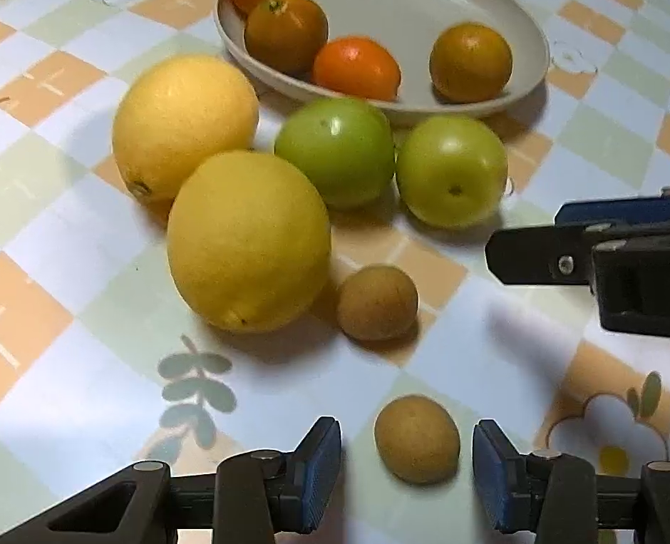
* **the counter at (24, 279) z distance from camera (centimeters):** 19
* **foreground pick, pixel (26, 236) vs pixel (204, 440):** pixel (204, 440)
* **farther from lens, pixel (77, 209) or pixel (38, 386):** pixel (77, 209)
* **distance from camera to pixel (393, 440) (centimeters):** 15
